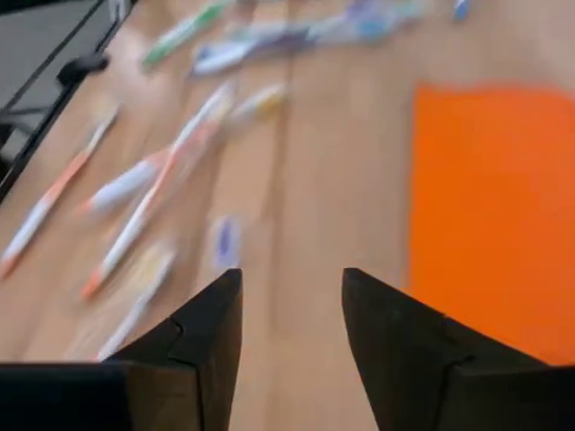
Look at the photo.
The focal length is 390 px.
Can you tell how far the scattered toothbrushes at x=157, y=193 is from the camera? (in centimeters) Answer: 26.7 centimeters.
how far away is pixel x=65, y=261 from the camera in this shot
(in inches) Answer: 9.5 inches.
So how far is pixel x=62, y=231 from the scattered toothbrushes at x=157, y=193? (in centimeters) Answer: 7.2 centimeters.
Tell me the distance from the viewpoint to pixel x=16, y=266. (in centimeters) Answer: 24.5 centimeters.
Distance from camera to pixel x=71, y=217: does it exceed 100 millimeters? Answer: Yes.
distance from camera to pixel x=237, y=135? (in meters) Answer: 0.299 meters.
